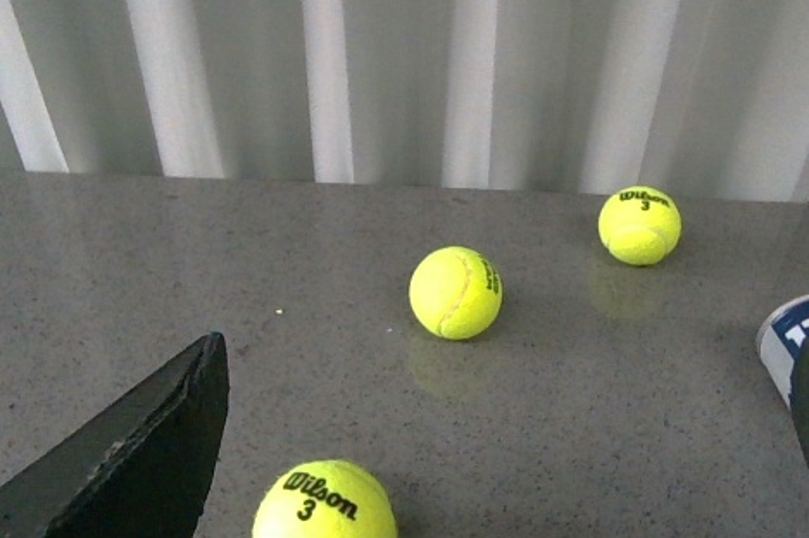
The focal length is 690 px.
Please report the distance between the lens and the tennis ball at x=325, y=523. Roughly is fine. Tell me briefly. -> Maybe 31 cm.
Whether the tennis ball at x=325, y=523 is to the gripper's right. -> no
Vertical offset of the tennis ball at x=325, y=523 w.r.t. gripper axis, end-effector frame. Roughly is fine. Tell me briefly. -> It's 20 cm down.
